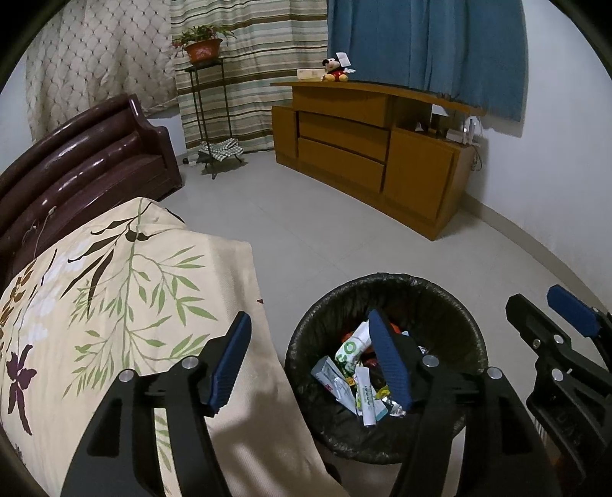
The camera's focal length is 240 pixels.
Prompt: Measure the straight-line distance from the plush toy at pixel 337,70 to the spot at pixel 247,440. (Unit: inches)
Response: 62.5 inches

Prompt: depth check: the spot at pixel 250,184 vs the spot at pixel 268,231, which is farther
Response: the spot at pixel 250,184

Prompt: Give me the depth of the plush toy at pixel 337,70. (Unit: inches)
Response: 42.6 inches

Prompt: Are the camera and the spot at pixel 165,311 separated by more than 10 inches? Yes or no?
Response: no

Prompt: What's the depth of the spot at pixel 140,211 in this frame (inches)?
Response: 12.8 inches

